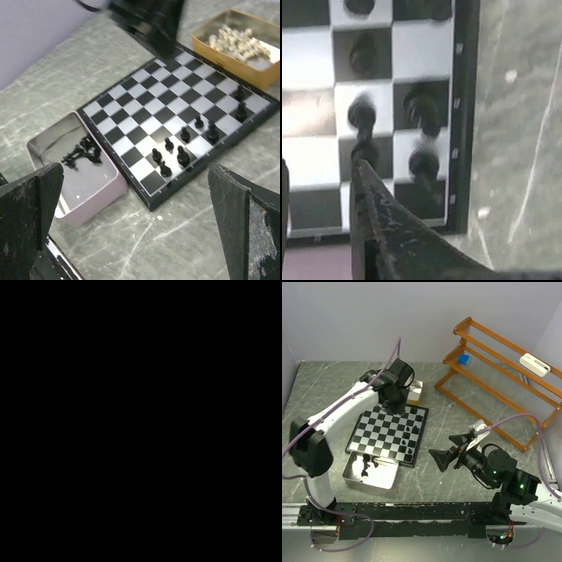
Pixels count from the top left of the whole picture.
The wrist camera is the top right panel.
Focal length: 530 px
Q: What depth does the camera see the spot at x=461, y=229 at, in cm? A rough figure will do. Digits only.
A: 34
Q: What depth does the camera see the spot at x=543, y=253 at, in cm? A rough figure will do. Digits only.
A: 38
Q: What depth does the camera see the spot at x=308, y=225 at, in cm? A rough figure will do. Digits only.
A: 32
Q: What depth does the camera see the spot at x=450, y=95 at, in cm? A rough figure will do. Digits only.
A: 30
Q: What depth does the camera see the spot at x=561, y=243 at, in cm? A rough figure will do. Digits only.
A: 38
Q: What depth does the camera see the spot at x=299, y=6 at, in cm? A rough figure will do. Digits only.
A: 26
